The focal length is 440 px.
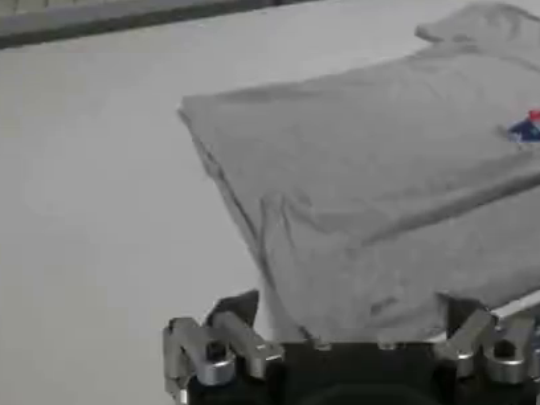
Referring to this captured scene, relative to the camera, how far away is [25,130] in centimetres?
48.1

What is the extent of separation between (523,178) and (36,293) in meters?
0.39

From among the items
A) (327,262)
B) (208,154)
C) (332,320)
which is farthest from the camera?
(208,154)

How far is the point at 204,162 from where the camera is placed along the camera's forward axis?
0.42m

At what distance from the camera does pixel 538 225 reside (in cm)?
31.4

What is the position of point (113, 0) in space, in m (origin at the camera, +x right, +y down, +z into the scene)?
(-0.330, -0.429, 0.962)

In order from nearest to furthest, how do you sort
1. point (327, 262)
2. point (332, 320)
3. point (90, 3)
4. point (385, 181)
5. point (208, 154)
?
point (332, 320) → point (327, 262) → point (385, 181) → point (208, 154) → point (90, 3)

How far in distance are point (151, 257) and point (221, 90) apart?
0.814ft

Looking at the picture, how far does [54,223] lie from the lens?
37.3 cm

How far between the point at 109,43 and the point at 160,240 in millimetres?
411

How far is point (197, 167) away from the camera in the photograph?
0.41 meters

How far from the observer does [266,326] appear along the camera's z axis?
11.14 inches

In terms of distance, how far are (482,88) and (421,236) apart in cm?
25.1

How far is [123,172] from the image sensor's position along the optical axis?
0.41 meters

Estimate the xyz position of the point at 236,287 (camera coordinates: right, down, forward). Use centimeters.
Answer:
(-2.2, 5.9, 30.7)

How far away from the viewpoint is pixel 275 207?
355 mm

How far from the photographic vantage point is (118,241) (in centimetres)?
35.1

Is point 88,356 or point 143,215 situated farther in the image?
point 143,215

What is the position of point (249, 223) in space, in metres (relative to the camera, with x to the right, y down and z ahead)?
(-0.015, 0.016, 0.352)

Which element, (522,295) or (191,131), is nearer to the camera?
(522,295)

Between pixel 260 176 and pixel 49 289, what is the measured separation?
0.18 m

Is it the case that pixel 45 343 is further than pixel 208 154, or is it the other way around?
pixel 208 154

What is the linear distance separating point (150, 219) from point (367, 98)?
26.3 cm
